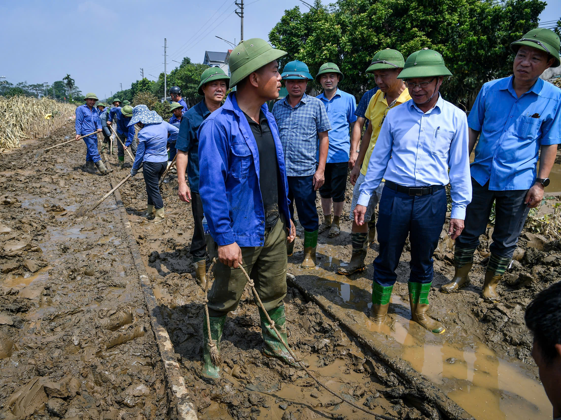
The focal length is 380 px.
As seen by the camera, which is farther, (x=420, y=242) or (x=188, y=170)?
(x=188, y=170)

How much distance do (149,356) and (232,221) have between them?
4.82 feet

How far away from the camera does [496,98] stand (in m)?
3.65

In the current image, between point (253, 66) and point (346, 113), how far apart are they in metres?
3.16

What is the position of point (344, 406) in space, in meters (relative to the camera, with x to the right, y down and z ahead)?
(0.44, 1.35, 2.61)

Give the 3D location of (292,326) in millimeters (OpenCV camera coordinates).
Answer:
(109, 1106, 3616)

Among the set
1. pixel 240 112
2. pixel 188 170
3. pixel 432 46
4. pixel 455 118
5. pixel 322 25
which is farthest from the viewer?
pixel 322 25

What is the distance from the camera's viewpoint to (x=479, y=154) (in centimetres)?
378

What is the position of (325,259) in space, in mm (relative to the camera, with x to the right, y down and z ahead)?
(594, 658, 5089)

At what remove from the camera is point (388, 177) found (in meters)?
3.24

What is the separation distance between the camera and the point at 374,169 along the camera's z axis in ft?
11.0

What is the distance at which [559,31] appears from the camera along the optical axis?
1396 cm

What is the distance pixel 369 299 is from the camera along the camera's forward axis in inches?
159

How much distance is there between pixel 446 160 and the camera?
313 cm

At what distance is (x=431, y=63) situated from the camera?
293 centimetres

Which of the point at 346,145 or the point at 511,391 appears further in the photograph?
the point at 346,145

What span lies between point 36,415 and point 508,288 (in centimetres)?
445

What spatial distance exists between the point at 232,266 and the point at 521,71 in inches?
120

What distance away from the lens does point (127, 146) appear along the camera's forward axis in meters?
10.4

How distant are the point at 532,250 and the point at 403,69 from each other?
9.78 ft

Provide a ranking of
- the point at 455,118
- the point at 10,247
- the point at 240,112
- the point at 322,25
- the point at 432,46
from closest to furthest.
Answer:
1. the point at 240,112
2. the point at 455,118
3. the point at 10,247
4. the point at 432,46
5. the point at 322,25

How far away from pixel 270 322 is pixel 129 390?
113 centimetres

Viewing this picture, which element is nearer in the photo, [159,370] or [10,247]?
[159,370]
